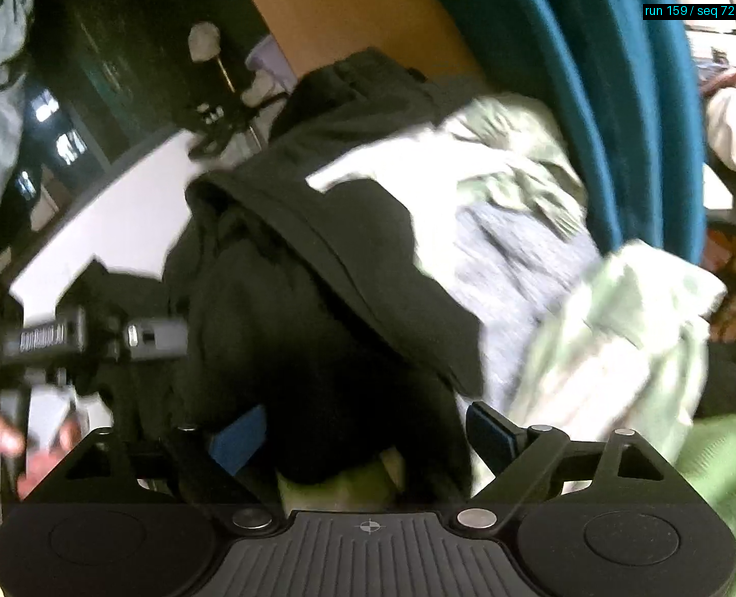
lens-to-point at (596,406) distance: 155 millimetres
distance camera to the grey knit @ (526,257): 223 millimetres
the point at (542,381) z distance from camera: 190 millimetres
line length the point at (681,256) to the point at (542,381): 230 millimetres
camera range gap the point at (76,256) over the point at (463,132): 811 millimetres
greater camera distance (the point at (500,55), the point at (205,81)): The point at (205,81)
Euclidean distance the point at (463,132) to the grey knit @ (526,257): 104 millimetres
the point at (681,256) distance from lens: 268 millimetres
